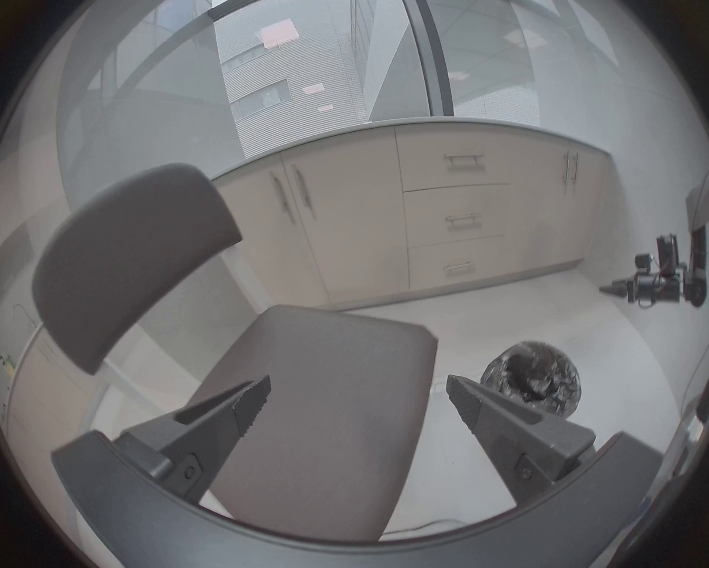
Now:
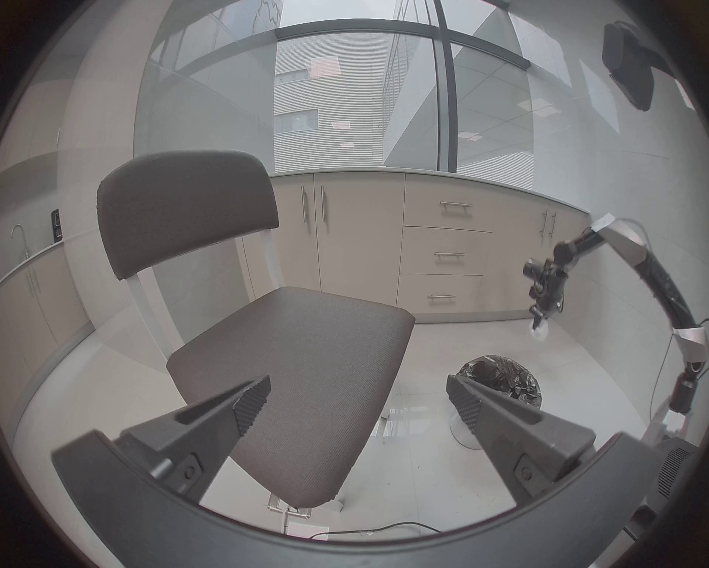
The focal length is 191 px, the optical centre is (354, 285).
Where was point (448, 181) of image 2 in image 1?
[447, 127]
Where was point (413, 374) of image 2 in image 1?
[438, 359]
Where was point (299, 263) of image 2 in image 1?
[291, 258]
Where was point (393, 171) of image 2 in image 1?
[380, 125]
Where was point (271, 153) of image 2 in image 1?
[236, 139]
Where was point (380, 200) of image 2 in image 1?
[369, 166]
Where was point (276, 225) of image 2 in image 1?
[239, 239]
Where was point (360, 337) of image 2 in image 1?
[366, 387]
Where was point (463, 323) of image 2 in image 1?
[486, 288]
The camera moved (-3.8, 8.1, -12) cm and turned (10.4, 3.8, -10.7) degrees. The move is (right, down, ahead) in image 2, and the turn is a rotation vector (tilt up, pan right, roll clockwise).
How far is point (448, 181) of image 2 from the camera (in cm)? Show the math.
Match in image 1: (447, 127)
Lens distortion: too large to triangulate
Depth by eye ≈ 69.5 cm
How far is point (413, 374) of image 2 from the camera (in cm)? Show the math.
Match in image 1: (438, 359)
Lens distortion: too large to triangulate
Depth by eye ≈ 75.4 cm
